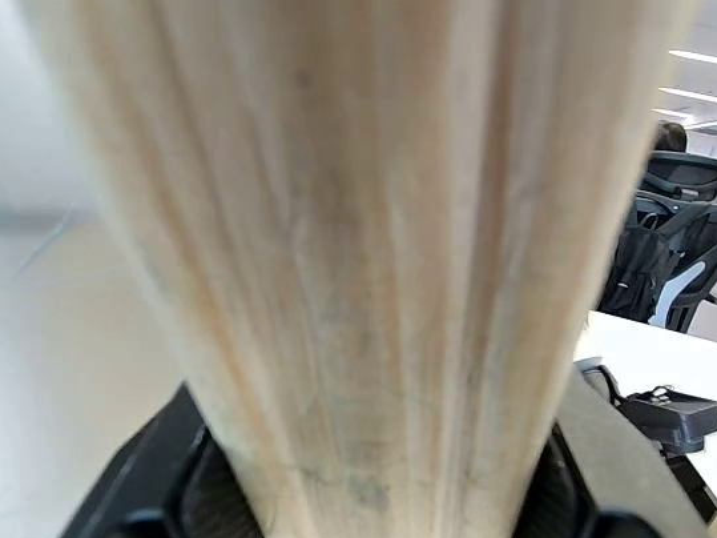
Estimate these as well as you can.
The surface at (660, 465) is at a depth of five centimetres.
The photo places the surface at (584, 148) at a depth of six centimetres.
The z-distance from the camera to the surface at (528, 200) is five centimetres.
